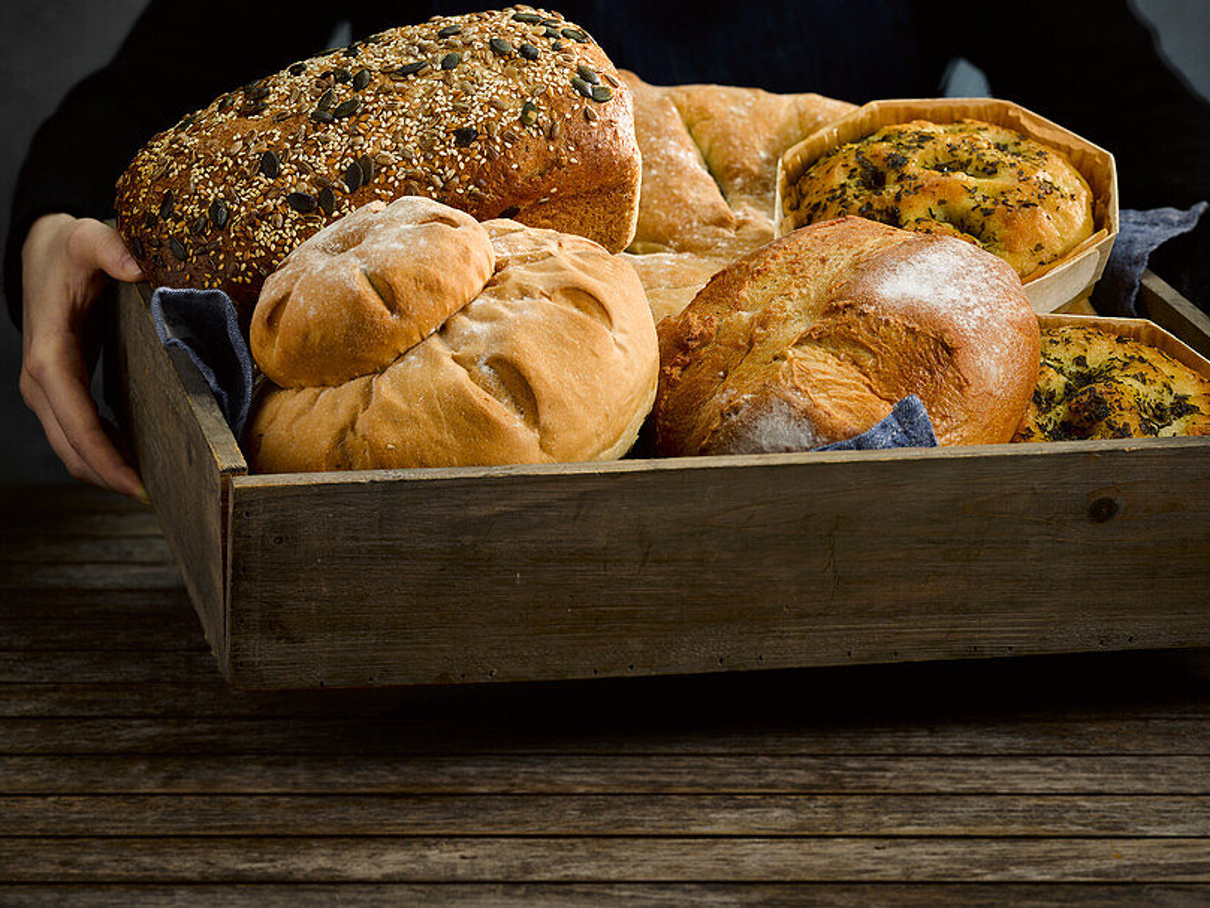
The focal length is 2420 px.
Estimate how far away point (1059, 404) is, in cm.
112.9
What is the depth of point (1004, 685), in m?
1.096
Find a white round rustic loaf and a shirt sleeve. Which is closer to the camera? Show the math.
White round rustic loaf: pixel (449, 346), depth ≈ 102.9 cm
Shirt sleeve: pixel (216, 2), depth ≈ 164.4 cm
Compare the depths: 102.9 < 164.4
Closer to the camera: white round rustic loaf
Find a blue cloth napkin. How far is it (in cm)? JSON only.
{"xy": [210, 346], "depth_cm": 108.5}
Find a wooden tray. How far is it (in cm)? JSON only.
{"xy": [745, 543], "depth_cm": 101.4}
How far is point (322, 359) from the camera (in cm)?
102.8
